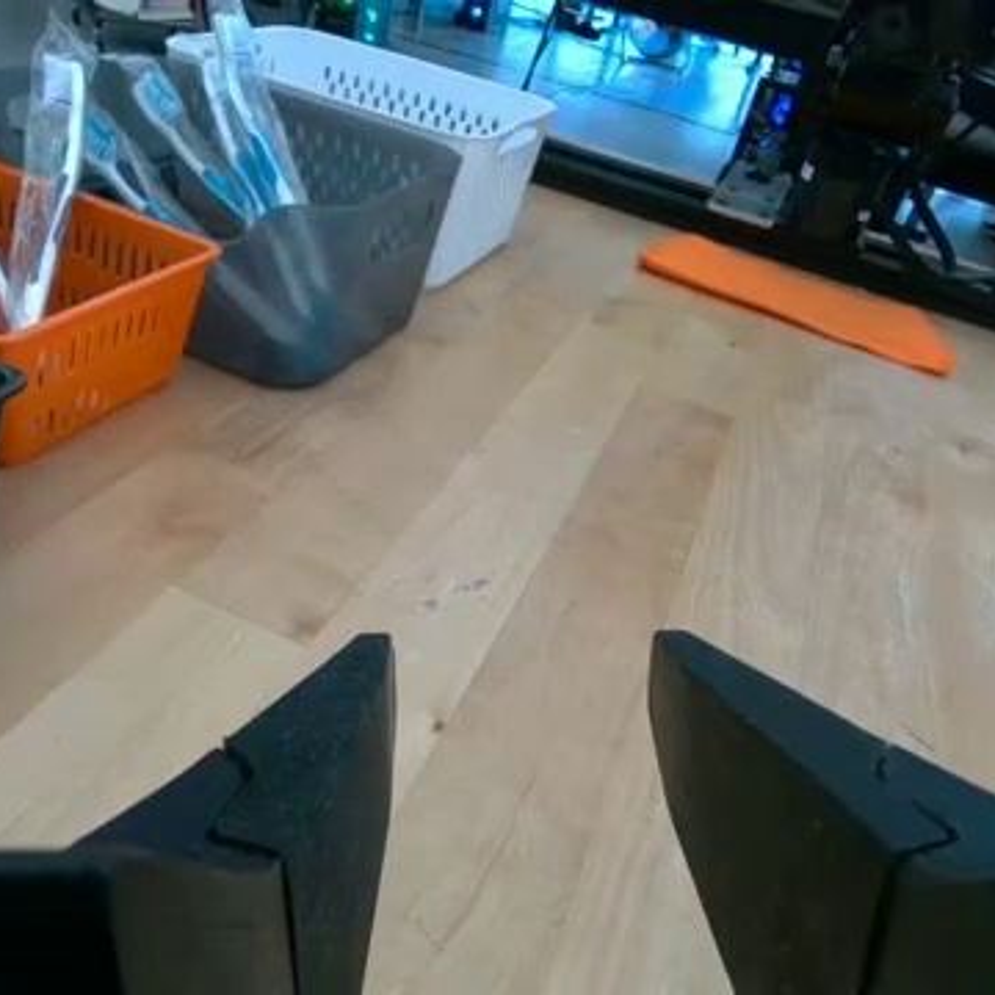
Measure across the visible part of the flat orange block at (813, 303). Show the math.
Real size ≈ 20.2 cm
Edge pixels: (651, 246), (951, 352)
Size in pixels = √((951 − 651)² + (352 − 246)²) = 318 px
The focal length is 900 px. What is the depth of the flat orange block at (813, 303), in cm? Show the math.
Distance = focal length × real size ÷ size in pixels = 900 × 20.2 ÷ 318 = 57.2 cm
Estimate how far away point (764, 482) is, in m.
0.390
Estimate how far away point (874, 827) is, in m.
0.061
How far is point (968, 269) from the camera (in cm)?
64.9
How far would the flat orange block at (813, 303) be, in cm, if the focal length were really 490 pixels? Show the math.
Distance = focal length × real size ÷ size in pixels = 490 × 20.2 ÷ 318 = 31.1 cm
